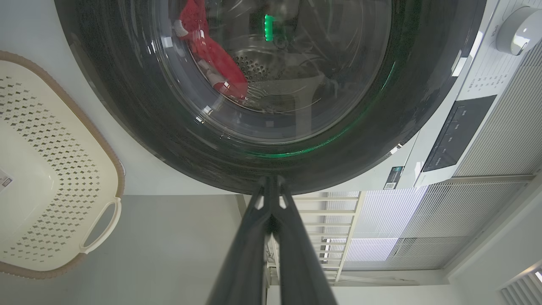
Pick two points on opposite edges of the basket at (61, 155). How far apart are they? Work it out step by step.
True size ≈ 28.3 cm
Edges: (61, 88), (61, 273)
Apparent size = 273 - 88 = 185 px
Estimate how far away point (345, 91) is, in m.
0.326
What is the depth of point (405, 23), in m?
0.238
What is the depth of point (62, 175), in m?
0.403
